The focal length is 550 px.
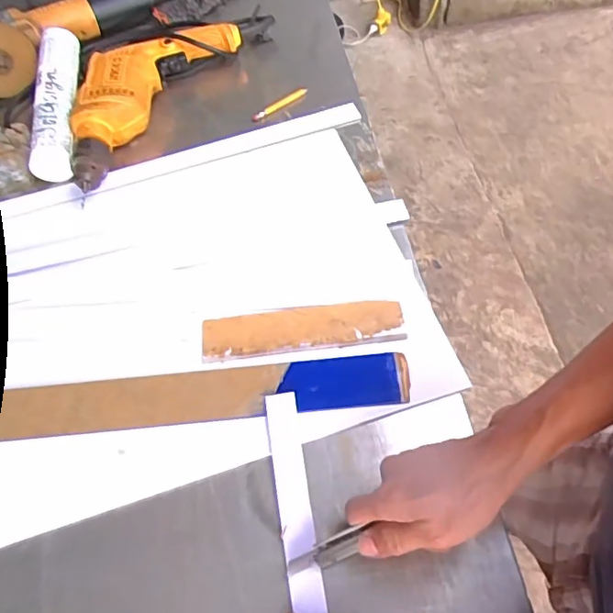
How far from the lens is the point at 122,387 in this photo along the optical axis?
51.6cm

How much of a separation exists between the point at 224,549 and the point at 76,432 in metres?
0.170

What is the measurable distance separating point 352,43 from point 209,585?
6.316ft

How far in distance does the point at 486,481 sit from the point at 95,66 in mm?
647

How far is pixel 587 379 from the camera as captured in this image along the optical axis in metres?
0.350

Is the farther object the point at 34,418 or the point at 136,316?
the point at 136,316

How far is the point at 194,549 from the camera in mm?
451

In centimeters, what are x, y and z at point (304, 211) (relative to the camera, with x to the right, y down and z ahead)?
(-0.3, -11.1, 63.6)

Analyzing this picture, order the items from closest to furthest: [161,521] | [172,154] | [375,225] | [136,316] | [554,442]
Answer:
[554,442], [161,521], [136,316], [375,225], [172,154]

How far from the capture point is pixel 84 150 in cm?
62.2

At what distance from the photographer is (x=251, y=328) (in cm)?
54.5

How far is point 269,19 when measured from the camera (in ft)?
2.546

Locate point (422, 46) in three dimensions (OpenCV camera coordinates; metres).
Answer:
(0.417, -0.935, 1.961)

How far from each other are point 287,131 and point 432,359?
1.162 feet

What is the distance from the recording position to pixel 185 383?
51.7 centimetres

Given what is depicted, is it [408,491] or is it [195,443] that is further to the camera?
[195,443]

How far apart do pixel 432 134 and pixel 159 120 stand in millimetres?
1235

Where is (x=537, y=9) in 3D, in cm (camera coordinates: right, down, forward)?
(85.9, -110.5, 203.2)

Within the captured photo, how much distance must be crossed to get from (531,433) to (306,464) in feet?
0.645

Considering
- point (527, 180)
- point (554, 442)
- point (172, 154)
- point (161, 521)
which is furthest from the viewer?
point (527, 180)

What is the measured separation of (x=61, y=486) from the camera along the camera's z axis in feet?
1.565

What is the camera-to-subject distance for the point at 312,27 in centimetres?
80.5

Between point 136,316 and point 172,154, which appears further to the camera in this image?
point 172,154
